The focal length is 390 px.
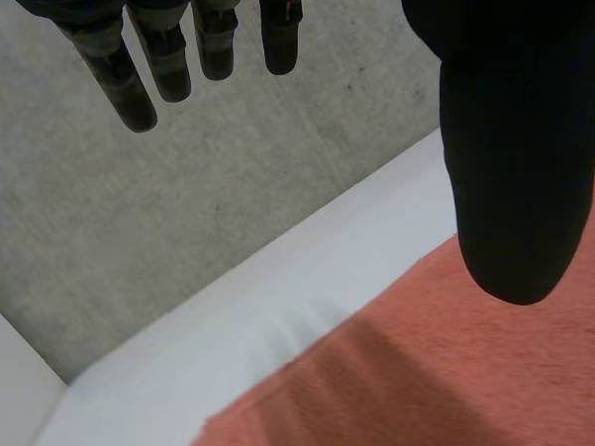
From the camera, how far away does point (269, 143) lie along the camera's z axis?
660 millimetres

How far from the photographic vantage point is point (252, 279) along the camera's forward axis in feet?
1.805

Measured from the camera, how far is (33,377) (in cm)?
55.1

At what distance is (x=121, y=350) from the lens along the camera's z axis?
0.607 m

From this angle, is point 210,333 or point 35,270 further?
point 35,270

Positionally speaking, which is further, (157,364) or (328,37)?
(328,37)

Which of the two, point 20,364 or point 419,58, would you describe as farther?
point 419,58

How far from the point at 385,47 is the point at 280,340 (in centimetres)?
56.7

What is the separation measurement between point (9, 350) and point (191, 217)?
31.7 cm

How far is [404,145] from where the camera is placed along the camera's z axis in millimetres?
721

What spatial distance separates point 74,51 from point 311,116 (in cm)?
37.7

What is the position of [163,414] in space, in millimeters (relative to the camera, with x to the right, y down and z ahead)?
(-119, 172, 344)

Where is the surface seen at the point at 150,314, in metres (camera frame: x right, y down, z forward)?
(-0.245, 0.154, 0.645)

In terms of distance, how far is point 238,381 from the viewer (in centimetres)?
32.6

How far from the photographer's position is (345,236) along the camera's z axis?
19.62 inches

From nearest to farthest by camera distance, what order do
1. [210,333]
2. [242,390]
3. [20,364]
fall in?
[242,390] < [210,333] < [20,364]

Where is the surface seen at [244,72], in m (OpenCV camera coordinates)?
(-0.088, -0.247, 0.636)

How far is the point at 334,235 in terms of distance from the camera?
1.720 ft

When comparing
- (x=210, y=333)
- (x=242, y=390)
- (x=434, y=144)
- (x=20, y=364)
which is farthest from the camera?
(x=434, y=144)

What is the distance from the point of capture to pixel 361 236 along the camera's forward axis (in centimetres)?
46.6

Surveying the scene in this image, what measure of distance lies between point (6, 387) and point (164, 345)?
0.210 meters

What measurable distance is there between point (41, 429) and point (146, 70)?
524mm

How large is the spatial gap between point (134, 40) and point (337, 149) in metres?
0.368
